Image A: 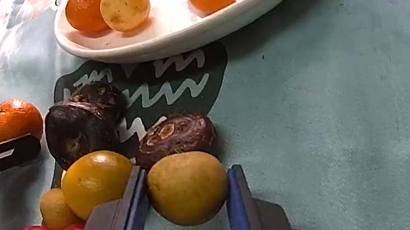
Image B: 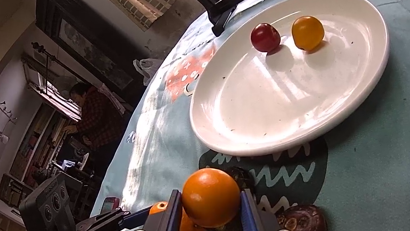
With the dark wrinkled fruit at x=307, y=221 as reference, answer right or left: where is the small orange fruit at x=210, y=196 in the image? left
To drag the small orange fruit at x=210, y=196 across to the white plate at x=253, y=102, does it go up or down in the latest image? up
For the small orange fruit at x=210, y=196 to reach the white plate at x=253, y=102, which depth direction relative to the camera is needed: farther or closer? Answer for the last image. farther
